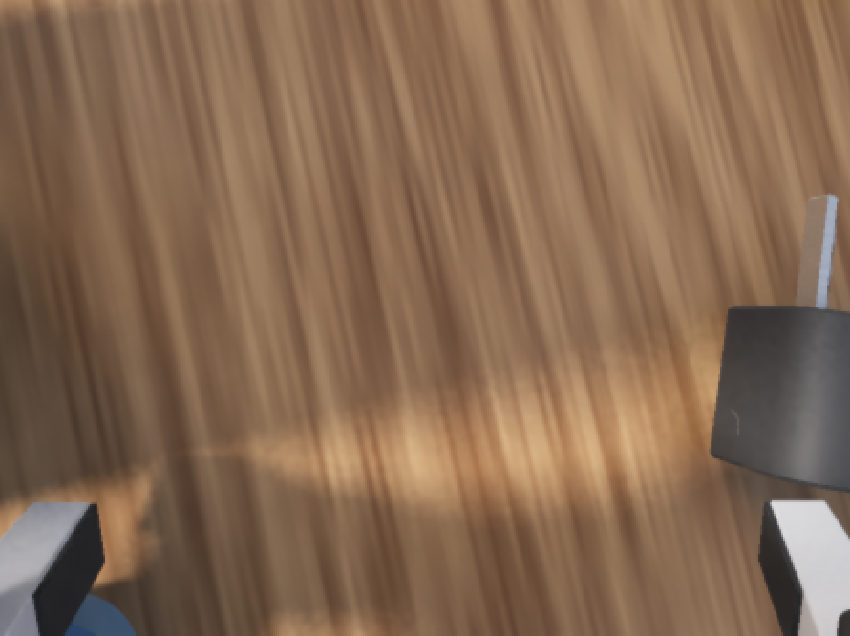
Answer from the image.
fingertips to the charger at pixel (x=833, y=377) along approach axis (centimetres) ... 0.9
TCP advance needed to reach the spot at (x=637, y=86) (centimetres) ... 5.5
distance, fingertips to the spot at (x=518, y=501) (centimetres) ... 2.7
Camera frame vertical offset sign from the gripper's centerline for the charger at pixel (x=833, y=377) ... up
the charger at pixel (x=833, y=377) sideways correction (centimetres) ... 5.4 right
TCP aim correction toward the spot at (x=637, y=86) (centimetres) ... 3.1 right / 4.6 up
